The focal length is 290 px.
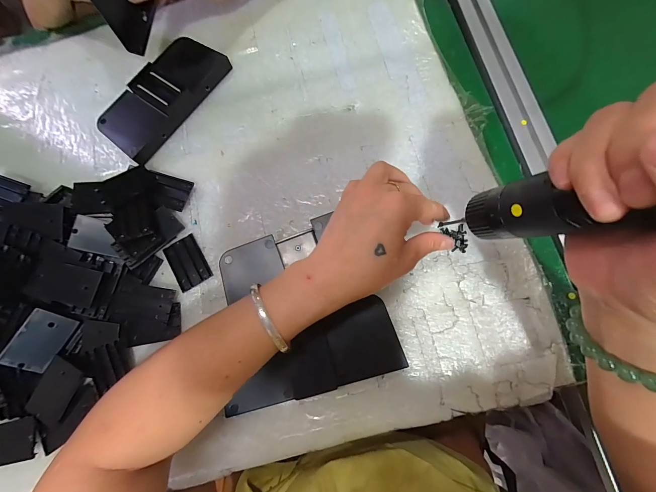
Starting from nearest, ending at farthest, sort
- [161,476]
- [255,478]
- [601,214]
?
1. [601,214]
2. [161,476]
3. [255,478]

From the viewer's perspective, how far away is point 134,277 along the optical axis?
0.297 m

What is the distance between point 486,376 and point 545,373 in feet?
0.176

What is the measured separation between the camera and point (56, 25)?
403 millimetres

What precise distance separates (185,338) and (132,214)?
0.169 metres

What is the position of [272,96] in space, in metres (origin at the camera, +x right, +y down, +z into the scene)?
(-0.068, -0.183, 0.354)

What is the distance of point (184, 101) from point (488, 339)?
0.420m

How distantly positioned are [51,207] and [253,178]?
0.675 feet

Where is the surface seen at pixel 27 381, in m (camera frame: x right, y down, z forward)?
(-0.286, 0.129, 0.274)

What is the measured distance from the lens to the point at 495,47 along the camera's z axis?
1.187ft

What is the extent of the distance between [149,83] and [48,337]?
0.955 feet

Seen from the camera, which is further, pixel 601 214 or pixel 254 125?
pixel 254 125

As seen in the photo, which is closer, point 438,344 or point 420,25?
point 438,344

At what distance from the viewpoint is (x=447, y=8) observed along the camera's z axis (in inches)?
15.02

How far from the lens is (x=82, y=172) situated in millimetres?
344

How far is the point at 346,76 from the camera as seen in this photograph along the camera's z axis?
35.7cm

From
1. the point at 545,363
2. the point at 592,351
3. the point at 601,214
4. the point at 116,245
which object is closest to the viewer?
the point at 601,214

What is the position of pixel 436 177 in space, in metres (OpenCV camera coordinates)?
(0.120, -0.075, 0.318)

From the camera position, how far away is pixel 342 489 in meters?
0.225

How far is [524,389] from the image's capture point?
10.49 inches

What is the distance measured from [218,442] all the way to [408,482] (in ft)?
0.555

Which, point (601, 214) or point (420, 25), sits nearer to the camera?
point (601, 214)

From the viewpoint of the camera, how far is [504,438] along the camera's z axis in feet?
2.253
